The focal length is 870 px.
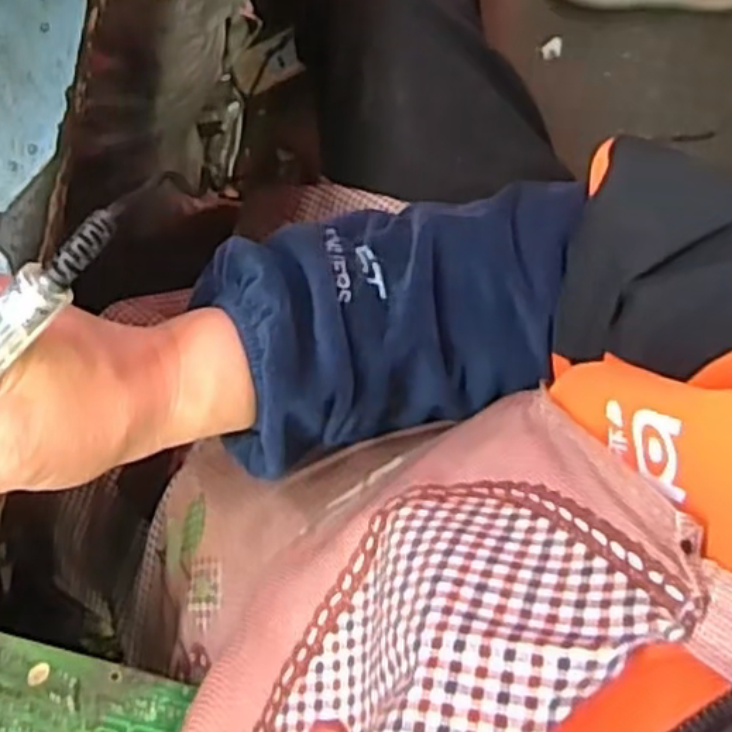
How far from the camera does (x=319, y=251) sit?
14.84 inches

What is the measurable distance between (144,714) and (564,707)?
0.778 ft

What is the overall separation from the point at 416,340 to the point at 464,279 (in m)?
0.03

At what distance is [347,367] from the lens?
1.193 ft

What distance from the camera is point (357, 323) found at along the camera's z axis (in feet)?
1.20

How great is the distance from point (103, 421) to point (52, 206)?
11.9 cm

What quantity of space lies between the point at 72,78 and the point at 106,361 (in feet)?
0.46

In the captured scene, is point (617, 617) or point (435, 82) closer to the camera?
point (617, 617)

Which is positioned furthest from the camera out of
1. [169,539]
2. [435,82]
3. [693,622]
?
[435,82]

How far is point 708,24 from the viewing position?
1173 millimetres

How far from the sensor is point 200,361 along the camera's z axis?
14.20 inches

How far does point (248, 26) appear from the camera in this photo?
1.06 meters

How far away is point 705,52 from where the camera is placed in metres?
1.18

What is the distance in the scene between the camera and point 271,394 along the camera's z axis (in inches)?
13.87

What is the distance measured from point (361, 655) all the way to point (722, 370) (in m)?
0.14

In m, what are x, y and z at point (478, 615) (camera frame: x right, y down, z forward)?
(0.027, 0.063, 0.257)

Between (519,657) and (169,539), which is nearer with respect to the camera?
(519,657)

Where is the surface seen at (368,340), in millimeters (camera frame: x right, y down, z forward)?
(-1, -13, 368)

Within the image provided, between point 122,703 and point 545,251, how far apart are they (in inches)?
10.58

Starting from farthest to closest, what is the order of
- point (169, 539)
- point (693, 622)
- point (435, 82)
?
1. point (435, 82)
2. point (169, 539)
3. point (693, 622)

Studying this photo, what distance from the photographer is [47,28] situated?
36.7 cm

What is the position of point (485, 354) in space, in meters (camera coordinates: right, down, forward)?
(0.049, -0.008, 0.395)
